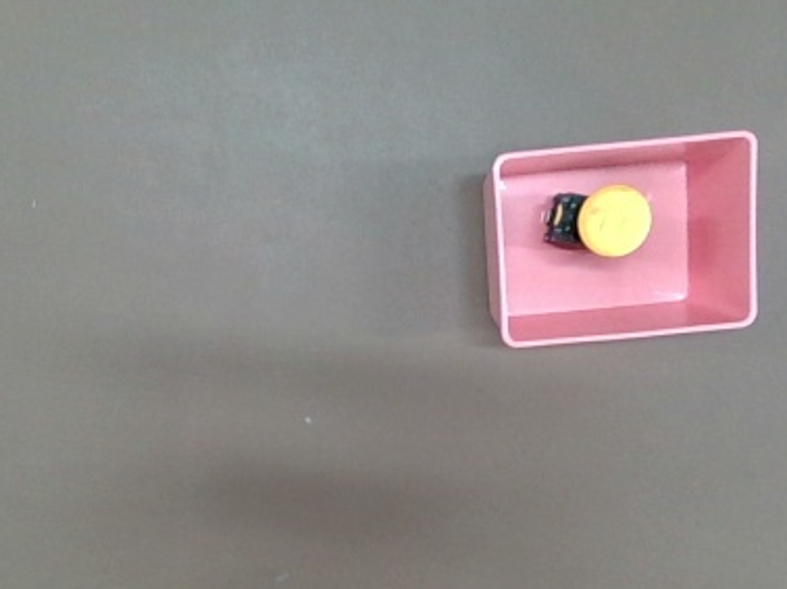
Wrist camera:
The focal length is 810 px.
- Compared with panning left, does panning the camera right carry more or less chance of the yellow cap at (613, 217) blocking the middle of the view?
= more
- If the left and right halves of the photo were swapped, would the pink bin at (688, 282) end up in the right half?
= no
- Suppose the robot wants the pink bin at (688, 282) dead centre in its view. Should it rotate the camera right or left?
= right
